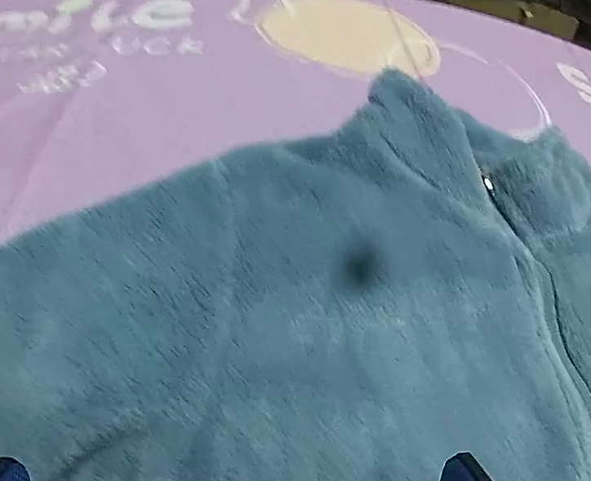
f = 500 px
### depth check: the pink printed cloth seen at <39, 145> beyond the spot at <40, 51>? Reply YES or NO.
NO.

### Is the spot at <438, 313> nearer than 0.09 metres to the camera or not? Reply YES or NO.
NO.

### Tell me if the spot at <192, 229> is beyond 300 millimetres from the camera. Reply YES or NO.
NO.

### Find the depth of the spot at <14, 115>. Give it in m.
Roughly 0.271 metres from the viewpoint.

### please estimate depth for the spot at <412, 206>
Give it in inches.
It's about 8.9 inches away.

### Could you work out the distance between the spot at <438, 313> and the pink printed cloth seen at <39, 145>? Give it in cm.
Roughly 22.1 centimetres in a straight line.

